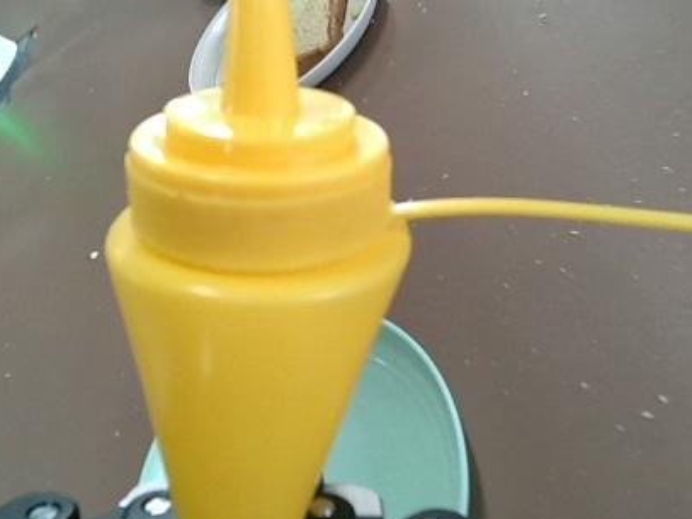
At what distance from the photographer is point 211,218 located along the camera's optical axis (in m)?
0.082

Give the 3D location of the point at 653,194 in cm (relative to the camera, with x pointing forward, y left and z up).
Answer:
(33.3, -15.4, 3.3)

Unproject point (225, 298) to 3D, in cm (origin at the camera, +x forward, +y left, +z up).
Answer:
(8.4, 1.5, -0.5)

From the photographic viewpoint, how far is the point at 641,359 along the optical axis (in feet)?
0.980

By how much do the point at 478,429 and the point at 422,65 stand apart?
268 millimetres

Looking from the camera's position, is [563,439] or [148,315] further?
[563,439]

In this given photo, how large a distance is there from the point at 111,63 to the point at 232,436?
76.6 cm

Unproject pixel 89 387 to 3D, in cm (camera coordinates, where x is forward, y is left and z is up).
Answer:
(48.9, 19.2, -9.5)

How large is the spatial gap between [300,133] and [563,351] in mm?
265

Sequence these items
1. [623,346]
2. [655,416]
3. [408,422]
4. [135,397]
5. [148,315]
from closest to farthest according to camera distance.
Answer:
1. [148,315]
2. [655,416]
3. [623,346]
4. [408,422]
5. [135,397]

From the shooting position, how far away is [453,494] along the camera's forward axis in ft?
0.971

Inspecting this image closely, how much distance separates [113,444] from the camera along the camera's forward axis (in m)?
0.446

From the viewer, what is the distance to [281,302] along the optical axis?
3.37 inches

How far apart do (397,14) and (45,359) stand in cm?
40.2

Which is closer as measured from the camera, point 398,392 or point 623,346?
point 623,346

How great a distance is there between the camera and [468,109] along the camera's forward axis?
428 mm

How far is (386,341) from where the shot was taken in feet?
1.139

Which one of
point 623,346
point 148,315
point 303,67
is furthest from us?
point 303,67

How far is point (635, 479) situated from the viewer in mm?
278

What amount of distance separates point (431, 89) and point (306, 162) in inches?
15.40

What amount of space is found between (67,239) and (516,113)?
0.429m

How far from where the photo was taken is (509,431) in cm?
31.4

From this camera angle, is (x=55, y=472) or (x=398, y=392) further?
(x=55, y=472)
